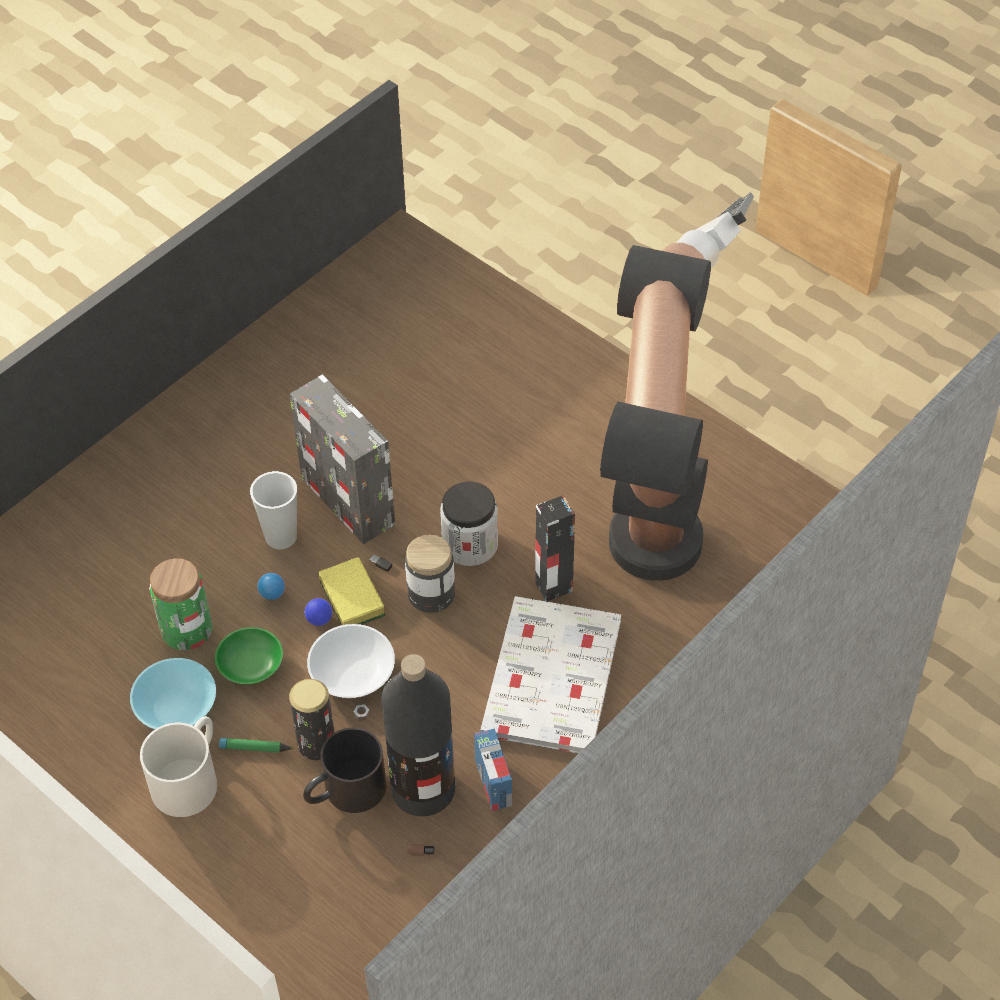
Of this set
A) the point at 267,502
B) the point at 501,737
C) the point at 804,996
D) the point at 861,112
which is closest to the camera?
the point at 501,737

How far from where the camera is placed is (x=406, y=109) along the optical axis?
4.572 meters

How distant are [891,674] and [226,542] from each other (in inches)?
40.59

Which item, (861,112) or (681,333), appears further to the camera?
(861,112)

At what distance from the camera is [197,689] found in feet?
9.356

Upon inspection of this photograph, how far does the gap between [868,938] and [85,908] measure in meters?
1.395

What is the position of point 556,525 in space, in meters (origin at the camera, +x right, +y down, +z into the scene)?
(0.079, 0.036, 2.809)

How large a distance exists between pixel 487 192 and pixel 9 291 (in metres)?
1.046

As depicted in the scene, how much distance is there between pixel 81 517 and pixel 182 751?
46.8 cm

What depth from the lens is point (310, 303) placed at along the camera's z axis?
331.7cm

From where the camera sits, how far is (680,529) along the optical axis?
9.648 ft

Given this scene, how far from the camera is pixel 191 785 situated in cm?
268.3

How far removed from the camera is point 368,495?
2.937 m

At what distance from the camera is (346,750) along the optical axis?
2.761m

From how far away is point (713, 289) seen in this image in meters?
4.221

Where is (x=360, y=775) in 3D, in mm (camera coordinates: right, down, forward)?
(-192, 379, 2769)

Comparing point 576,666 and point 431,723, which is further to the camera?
point 576,666
